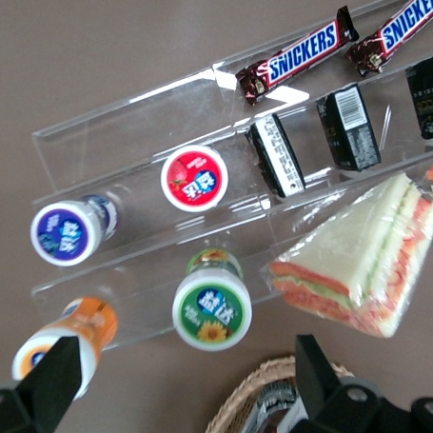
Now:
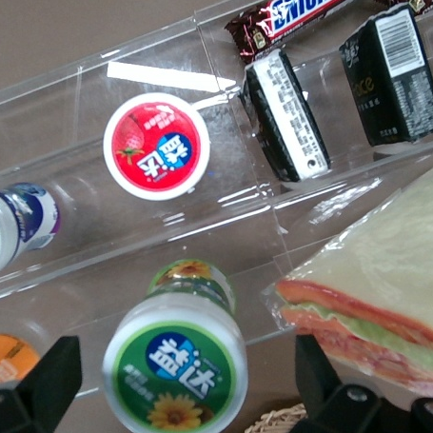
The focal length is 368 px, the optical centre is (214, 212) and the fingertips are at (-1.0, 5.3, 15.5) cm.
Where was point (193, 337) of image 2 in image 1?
[222, 291]
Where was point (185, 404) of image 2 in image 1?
[217, 328]
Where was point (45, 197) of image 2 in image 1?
[109, 205]
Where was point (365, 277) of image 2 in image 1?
[319, 259]
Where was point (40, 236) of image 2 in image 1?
[108, 232]
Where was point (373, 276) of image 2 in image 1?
[323, 258]
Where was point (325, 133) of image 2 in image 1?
[308, 153]
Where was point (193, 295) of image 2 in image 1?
[219, 269]
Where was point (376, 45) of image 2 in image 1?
[335, 109]
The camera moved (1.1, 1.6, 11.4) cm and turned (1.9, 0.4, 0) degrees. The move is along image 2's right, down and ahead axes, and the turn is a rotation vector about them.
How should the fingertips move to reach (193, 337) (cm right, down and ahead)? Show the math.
In image 1: (222, 291)
Lens distortion: small
With the camera's turn undone = (222, 291) rotated by (-1.9, -0.4, 0) degrees = (219, 304)
Shift in y = 304 - 337 = -33 px
Pixels from centre = 304 - 212 = 92 px
Depth = (focal length · move down - pixels from centre · move ahead) / shift = (368 · 1.6 - 92 · 11.4) / (-33) = (588.8 - 1048.8) / (-33) = -460 / (-33) = 13.9 cm
Right of the camera = (x - centre x) · depth / focal length = (193 - 214) · 13.9 / 368 = -0.8 cm
Down from the camera = (y - centre y) · depth / focal length = (337 - 212) · 13.9 / 368 = 4.7 cm
Offset = (right, down, depth) - fingertips = (-0.8, 4.7, 13.9) - (-1.0, 5.3, 15.5) = (0.2, -0.6, -1.6) cm
Is that point where the fingertips would close? yes
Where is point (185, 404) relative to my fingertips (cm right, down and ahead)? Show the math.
In image 1: (217, 328)
Lens distortion: small
With the camera's turn undone = (217, 328) rotated by (-1.9, -0.4, 0) degrees = (214, 342)
Shift in y = 342 - 404 = -62 px
Pixels from centre = 342 - 212 = 130 px
Depth = (focal length · move down - pixels from centre · move ahead) / shift = (368 · 1.6 - 130 · 11.4) / (-62) = (588.8 - 1482) / (-62) = -893.2 / (-62) = 14.4 cm
Right of the camera = (x - centre x) · depth / focal length = (185 - 214) · 14.4 / 368 = -1.1 cm
Down from the camera = (y - centre y) · depth / focal length = (404 - 212) · 14.4 / 368 = 7.5 cm
Offset = (right, down, depth) - fingertips = (-1.1, 7.5, 14.4) - (-1.0, 5.3, 15.5) = (-0.1, 2.2, -1.1) cm
Is that point where the fingertips would close? no
